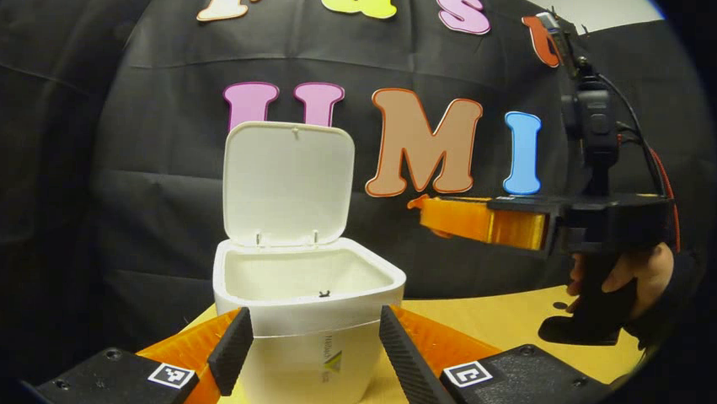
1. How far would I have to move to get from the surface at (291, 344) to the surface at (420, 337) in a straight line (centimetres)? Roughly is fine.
15 cm
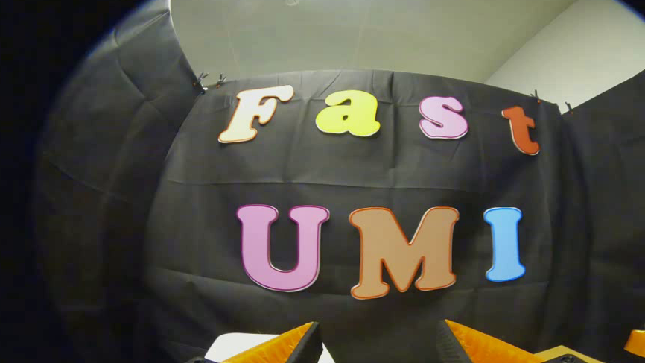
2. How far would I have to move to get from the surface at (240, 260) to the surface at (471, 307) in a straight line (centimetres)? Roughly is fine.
75 cm
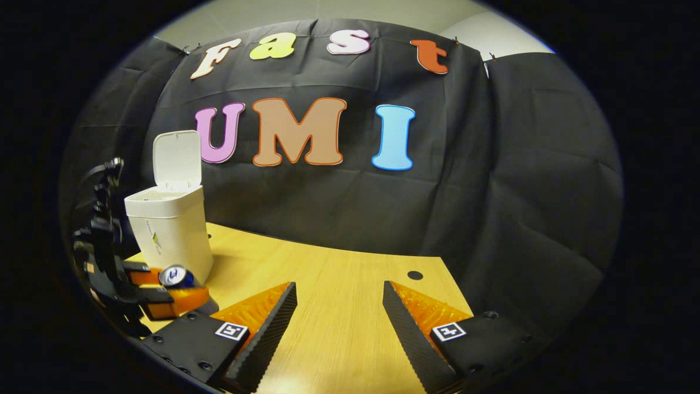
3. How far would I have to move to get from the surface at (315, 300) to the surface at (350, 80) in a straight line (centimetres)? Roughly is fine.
82 cm
